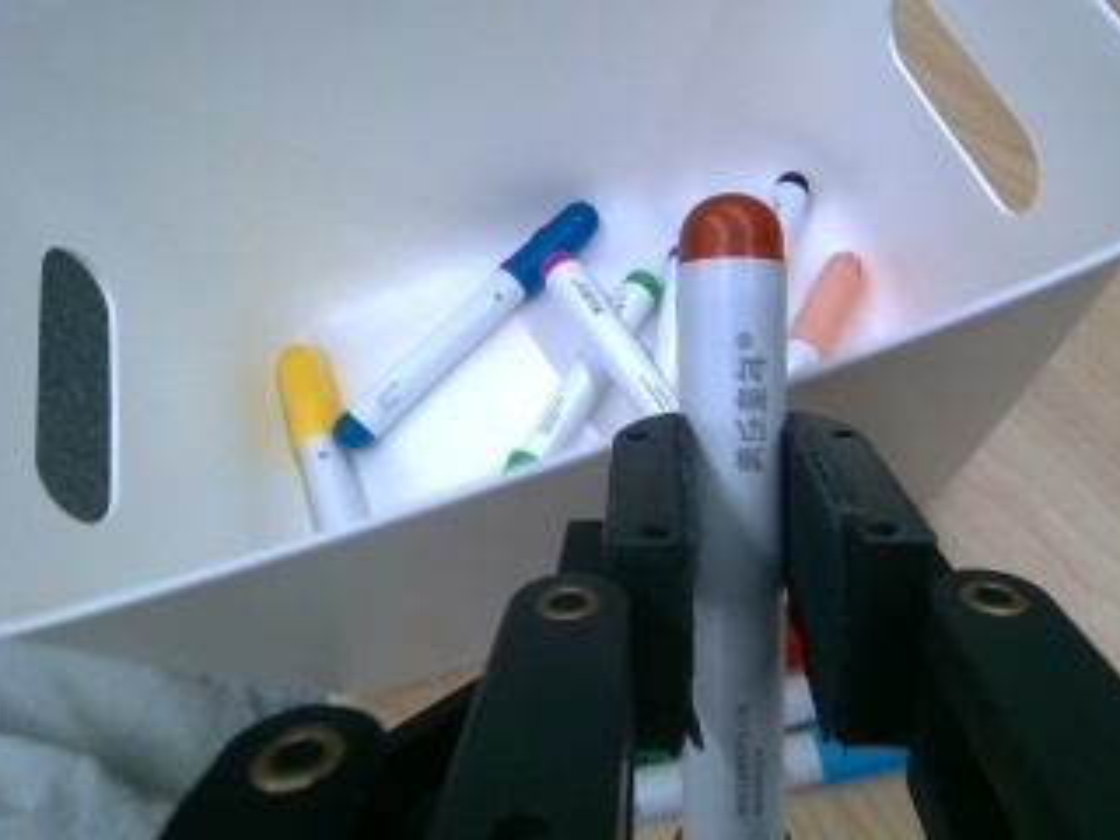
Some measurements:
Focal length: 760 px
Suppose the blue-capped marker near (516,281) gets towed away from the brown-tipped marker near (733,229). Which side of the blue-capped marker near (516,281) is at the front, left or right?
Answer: left
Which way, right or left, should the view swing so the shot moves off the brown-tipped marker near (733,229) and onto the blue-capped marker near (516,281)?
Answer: left
